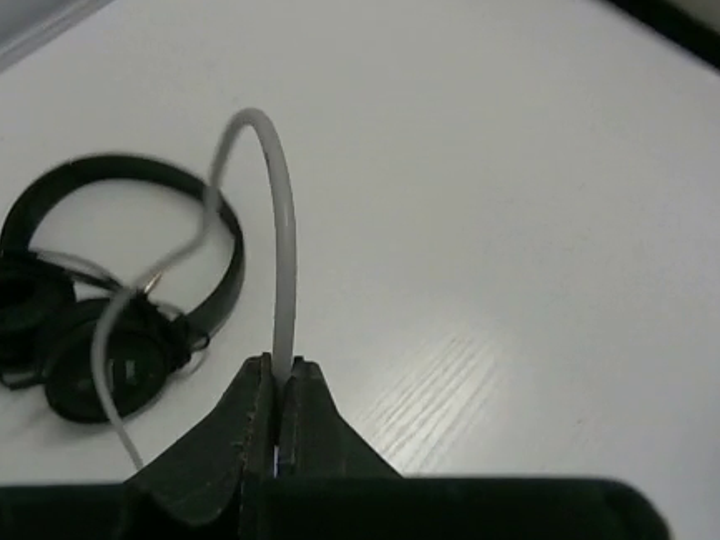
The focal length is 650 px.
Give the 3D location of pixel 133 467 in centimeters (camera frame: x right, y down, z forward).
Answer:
(-12.5, 10.9, 34.8)

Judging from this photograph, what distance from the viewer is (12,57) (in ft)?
1.568

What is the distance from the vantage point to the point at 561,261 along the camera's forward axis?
0.443m

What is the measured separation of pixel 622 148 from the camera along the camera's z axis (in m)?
0.496

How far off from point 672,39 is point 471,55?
9.08 inches

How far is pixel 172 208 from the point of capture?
1.403 feet

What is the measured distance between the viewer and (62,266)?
367 millimetres

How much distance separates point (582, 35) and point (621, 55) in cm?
3.4

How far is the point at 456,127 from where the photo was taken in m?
0.488

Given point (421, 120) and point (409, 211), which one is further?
point (421, 120)

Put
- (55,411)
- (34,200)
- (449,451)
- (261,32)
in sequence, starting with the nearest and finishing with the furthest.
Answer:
(55,411)
(449,451)
(34,200)
(261,32)

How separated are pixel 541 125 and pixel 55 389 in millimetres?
379

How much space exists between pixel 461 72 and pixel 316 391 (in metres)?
0.442

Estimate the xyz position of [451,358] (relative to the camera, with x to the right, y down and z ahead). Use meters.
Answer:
(0.055, 0.054, 0.401)

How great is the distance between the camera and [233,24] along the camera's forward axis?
20.19 inches

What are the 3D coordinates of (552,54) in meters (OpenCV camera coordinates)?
(0.153, -0.172, 0.535)

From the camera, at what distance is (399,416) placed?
380 mm

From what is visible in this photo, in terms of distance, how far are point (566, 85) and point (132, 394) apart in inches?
15.49

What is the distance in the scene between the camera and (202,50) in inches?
19.54

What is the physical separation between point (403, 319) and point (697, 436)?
0.187 metres

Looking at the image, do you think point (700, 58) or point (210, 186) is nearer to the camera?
point (210, 186)

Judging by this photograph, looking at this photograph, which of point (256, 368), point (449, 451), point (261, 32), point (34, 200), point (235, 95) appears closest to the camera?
point (256, 368)
